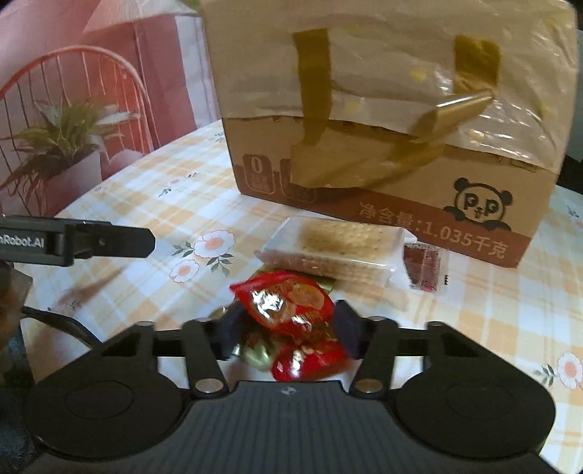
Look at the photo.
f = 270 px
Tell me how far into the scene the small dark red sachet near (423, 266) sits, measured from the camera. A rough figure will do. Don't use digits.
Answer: One hundred eighty-five millimetres
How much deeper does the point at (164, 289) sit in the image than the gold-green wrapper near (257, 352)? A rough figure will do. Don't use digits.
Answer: Seventy-nine millimetres
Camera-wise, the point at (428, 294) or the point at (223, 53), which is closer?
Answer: The point at (428, 294)
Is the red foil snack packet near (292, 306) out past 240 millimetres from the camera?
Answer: No
